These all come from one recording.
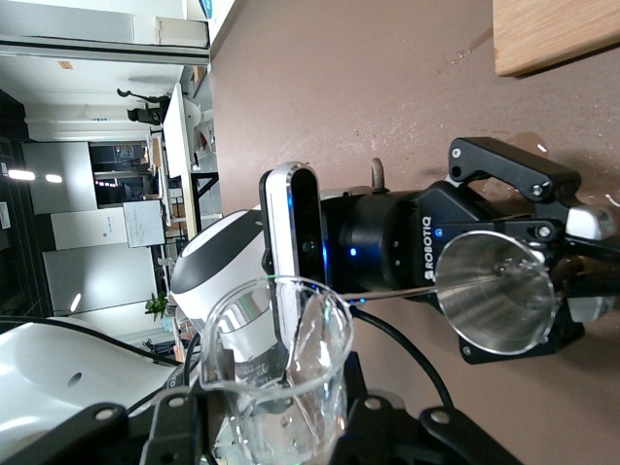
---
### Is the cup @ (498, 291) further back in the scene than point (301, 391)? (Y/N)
Y

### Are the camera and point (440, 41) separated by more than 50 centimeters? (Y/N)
N

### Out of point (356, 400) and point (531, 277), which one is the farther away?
point (531, 277)

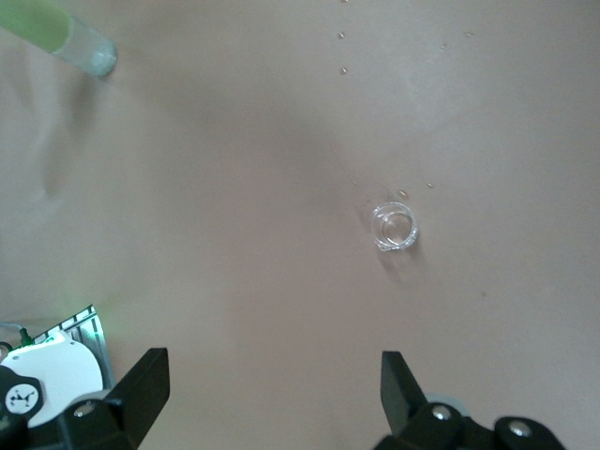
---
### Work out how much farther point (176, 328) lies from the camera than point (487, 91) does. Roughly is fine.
approximately 13 centimeters

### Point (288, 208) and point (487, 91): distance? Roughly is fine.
approximately 27 centimeters

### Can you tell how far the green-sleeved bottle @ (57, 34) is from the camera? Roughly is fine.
approximately 56 centimeters

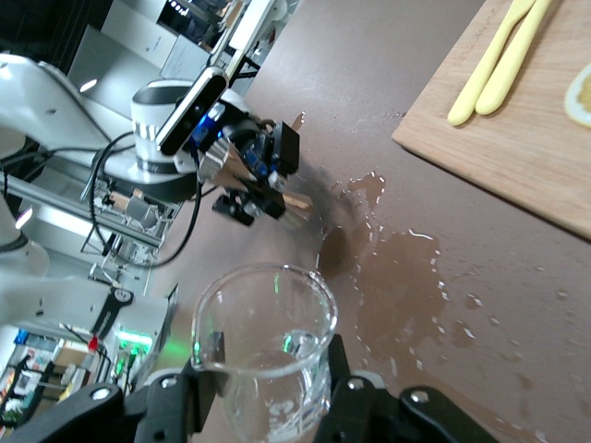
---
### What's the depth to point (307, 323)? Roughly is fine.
approximately 16 centimeters

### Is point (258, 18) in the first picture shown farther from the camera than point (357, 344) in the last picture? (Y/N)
Y

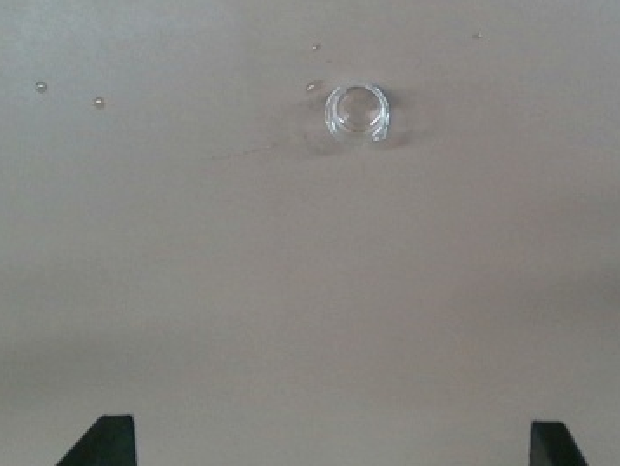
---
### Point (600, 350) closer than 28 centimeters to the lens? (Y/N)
N

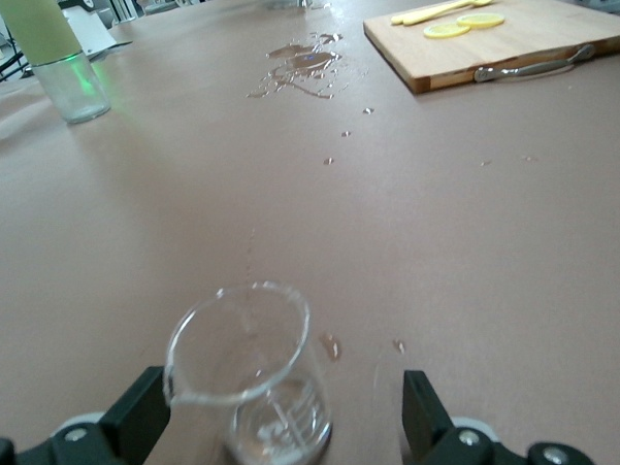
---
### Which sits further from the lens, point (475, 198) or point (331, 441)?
point (475, 198)

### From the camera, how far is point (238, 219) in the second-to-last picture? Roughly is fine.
approximately 60 centimeters

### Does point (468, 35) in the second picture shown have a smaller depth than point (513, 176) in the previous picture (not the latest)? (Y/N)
Y

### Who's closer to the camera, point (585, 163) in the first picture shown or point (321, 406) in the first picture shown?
point (321, 406) in the first picture shown

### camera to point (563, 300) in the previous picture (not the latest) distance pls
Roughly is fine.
approximately 58 centimeters

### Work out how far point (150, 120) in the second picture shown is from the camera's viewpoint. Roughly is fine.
approximately 60 centimeters

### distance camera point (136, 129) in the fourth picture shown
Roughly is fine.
approximately 59 centimeters

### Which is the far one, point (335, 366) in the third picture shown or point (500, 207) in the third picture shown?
point (500, 207) in the third picture shown

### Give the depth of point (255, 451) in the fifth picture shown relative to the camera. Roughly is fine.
approximately 16 centimeters

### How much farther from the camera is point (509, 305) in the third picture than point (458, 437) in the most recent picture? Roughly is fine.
11 centimeters

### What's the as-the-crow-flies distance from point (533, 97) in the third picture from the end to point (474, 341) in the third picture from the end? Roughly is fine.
approximately 17 centimeters

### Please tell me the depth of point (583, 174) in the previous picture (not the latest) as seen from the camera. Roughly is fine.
approximately 55 centimeters

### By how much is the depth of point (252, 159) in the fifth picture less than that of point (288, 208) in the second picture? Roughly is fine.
12 centimeters

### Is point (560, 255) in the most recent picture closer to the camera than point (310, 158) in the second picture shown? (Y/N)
Y

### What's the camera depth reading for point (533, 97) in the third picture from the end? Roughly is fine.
approximately 25 centimeters

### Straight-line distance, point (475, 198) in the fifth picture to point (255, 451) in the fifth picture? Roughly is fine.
approximately 19 centimeters

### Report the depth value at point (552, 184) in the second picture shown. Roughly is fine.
approximately 37 centimeters

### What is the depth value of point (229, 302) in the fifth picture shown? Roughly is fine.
approximately 23 centimeters

